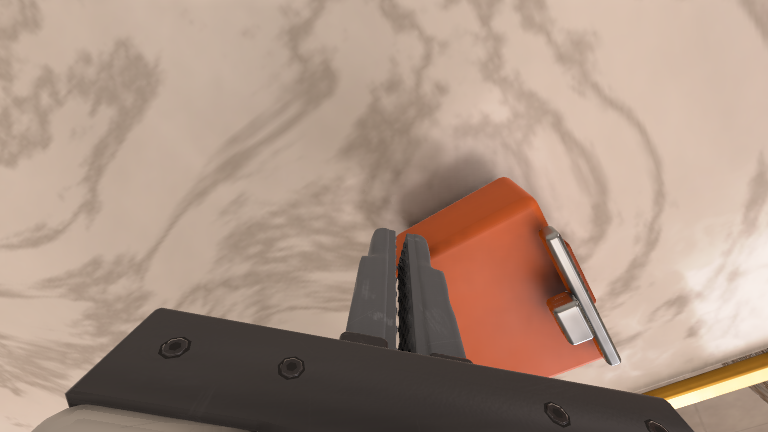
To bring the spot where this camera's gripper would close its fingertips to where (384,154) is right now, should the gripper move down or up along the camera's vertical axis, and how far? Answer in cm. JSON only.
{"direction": "up", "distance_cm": 6.2}

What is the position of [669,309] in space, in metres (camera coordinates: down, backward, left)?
(0.082, -0.266, -0.252)

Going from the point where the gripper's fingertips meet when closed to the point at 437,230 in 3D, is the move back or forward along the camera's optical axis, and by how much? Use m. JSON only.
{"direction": "forward", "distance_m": 0.035}

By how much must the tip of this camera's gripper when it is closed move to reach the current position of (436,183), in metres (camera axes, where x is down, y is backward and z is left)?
(-0.041, -0.081, -0.034)

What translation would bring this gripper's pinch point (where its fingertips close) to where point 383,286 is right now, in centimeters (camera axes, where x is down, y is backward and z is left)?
(0.8, 4.9, 0.7)

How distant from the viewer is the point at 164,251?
0.268 meters

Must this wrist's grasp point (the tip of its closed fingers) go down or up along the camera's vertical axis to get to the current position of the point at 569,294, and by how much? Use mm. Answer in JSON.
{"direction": "down", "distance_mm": 25}

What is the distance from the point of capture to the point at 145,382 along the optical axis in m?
0.047

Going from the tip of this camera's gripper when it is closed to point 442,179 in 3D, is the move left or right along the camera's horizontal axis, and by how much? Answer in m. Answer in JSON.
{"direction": "right", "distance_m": 0.038}

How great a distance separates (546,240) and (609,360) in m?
0.091

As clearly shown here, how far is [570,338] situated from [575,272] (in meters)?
0.037

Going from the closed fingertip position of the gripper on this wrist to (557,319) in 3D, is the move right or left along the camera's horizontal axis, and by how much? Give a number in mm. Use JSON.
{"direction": "right", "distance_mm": 83}

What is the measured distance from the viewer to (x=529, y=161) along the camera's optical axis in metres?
0.223

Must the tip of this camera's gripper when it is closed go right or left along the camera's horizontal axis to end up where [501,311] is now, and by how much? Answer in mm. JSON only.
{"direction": "right", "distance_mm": 65}

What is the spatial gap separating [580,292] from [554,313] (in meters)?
0.018

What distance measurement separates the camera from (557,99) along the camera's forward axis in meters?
0.206

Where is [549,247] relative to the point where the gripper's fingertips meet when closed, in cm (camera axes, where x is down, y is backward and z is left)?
(-0.1, 0.2, -7.6)

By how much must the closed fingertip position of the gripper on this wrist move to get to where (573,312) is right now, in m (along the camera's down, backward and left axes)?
(0.032, -0.001, -0.090)

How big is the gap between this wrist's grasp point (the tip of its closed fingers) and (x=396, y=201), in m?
0.092

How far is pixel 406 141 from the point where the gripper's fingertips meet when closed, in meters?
0.100
